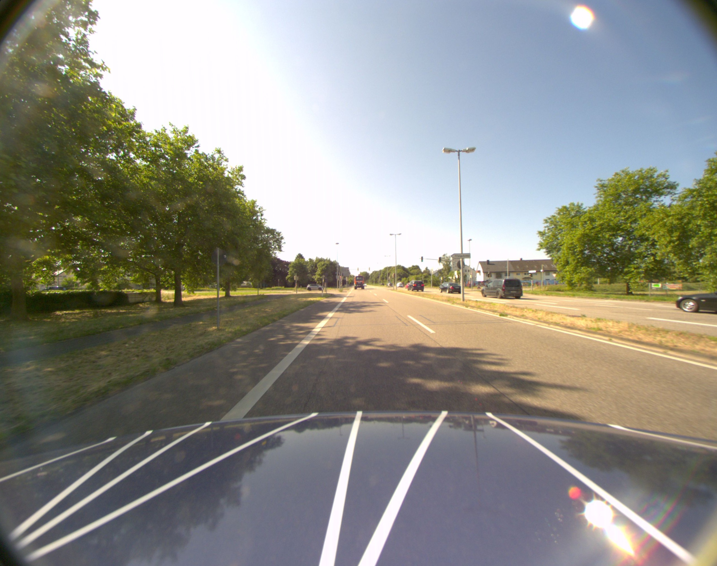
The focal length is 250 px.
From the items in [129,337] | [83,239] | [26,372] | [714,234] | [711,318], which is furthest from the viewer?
[714,234]

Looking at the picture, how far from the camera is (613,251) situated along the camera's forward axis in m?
32.7

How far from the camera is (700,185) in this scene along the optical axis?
2168 centimetres

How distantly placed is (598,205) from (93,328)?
5259 centimetres

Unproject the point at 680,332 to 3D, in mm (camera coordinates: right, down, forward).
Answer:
(9258, 1350, 7282)

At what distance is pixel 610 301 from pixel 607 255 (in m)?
19.1

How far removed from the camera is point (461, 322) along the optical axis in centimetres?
982

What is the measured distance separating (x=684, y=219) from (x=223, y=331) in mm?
38381

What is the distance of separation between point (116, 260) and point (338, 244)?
51.1 meters

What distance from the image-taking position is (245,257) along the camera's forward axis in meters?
20.8

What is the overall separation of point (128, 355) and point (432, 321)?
982 centimetres

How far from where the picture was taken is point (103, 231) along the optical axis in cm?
1596

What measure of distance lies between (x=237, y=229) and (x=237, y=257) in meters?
3.14

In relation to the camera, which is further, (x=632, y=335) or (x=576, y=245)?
(x=576, y=245)

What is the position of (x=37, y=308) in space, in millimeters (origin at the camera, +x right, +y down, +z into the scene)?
(-25675, 1827, 20057)

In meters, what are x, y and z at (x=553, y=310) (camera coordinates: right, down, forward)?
(9.99, 1.29, 12.98)

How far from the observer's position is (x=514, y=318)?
32.7 ft

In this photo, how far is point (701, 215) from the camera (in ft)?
69.4

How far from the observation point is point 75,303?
73.3ft

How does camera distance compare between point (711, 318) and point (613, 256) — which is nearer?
point (711, 318)

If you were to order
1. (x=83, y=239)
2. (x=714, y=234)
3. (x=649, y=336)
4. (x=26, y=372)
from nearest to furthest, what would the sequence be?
1. (x=26, y=372)
2. (x=649, y=336)
3. (x=83, y=239)
4. (x=714, y=234)

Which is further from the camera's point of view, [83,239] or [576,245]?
[576,245]

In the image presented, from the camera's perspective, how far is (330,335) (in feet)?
26.7
